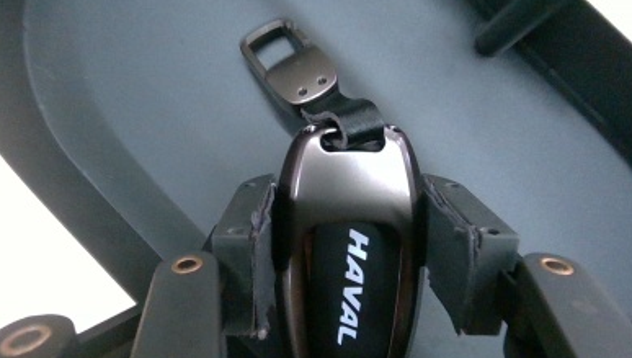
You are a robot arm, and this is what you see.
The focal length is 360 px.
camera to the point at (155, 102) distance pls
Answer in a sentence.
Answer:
Its depth is about 13.3 centimetres.
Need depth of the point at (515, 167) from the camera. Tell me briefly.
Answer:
Roughly 13.0 centimetres from the viewpoint.
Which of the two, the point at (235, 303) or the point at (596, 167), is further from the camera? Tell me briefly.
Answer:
the point at (596, 167)
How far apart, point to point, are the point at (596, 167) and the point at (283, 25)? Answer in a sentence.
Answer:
It comes to 12.8 centimetres.
